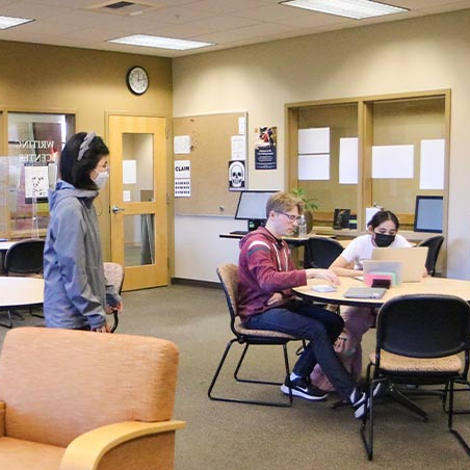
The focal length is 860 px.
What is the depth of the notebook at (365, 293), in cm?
474.6
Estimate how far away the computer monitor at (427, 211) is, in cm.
818.0
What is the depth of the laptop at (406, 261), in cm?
525.8
